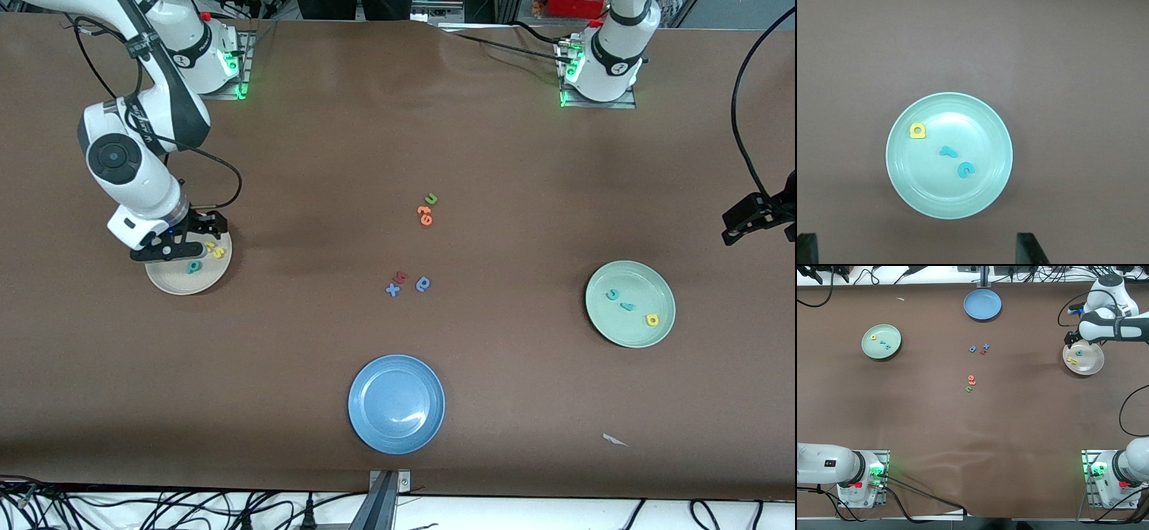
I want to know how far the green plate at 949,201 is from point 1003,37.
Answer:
Around 281 mm.
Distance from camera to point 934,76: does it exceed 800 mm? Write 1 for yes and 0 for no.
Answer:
0
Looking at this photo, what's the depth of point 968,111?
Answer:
Around 542 mm.
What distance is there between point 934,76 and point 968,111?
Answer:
Around 81 mm.
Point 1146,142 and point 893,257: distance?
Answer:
Around 453 mm.
